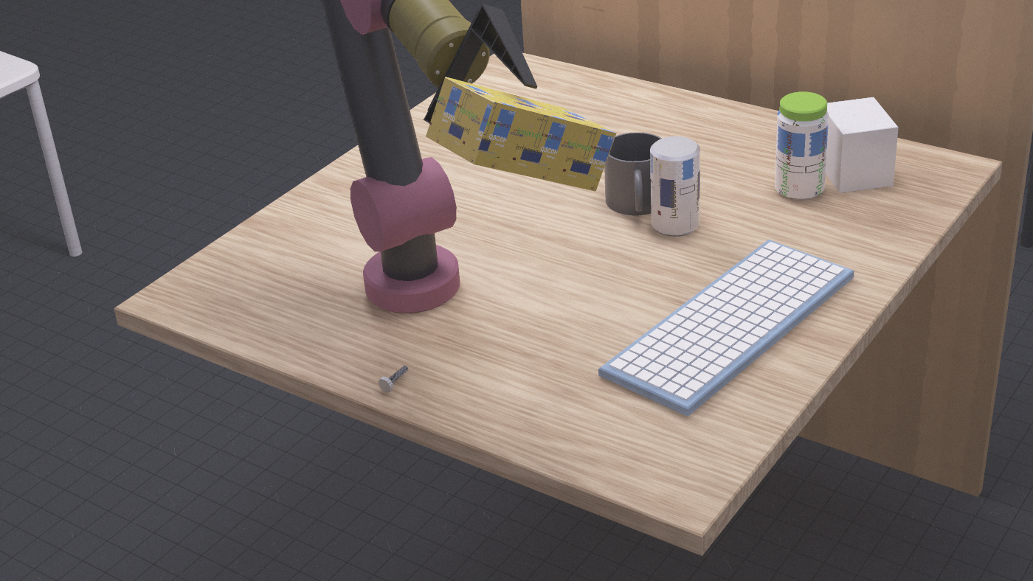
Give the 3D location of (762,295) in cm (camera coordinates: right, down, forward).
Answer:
(30.7, 0.6, 190.0)

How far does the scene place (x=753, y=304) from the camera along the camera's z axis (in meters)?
1.884

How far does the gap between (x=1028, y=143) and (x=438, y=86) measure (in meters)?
1.014

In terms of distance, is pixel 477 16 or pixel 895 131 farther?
pixel 895 131

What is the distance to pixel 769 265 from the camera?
195.5 centimetres

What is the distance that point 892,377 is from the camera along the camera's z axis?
8.470 feet

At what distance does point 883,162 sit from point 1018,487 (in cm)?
80.4

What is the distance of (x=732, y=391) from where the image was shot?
176.8cm

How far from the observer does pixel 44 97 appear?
13.678ft

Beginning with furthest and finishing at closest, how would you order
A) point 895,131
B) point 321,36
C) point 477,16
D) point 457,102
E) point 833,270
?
point 321,36, point 895,131, point 833,270, point 477,16, point 457,102

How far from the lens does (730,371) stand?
1.778m

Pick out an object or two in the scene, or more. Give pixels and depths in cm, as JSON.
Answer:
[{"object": "can", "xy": [675, 186], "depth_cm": 201.3}, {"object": "jar", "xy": [801, 145], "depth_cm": 206.7}]

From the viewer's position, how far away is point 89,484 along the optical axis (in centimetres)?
277.6

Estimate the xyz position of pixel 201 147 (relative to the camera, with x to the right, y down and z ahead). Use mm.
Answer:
(-798, -364, 3867)

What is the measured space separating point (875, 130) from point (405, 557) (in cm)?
106.7

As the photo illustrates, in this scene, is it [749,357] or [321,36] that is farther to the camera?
[321,36]

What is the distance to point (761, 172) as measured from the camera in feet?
7.190

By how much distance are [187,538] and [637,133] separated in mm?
1104
